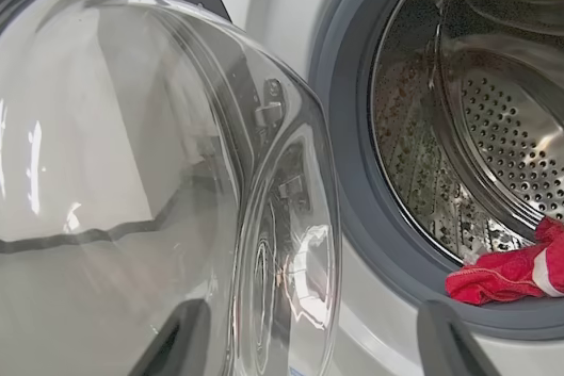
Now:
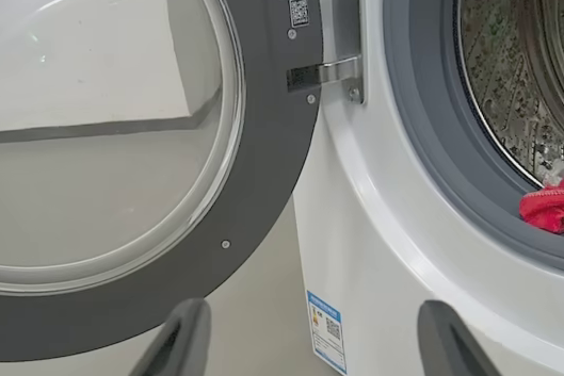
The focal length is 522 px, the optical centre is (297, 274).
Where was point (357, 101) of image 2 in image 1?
[305, 209]
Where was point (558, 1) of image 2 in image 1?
[461, 102]
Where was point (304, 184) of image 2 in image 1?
hidden
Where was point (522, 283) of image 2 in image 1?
hidden
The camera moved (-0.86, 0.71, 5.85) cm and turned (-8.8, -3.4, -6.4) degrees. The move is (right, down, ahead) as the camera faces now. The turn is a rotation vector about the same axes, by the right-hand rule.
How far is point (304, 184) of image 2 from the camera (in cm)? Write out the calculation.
Match in image 1: hidden, so can't triangulate
Depth ~ 59.8 cm
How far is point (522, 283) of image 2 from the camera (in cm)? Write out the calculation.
Match in image 1: hidden, so can't triangulate
Depth ~ 42.9 cm
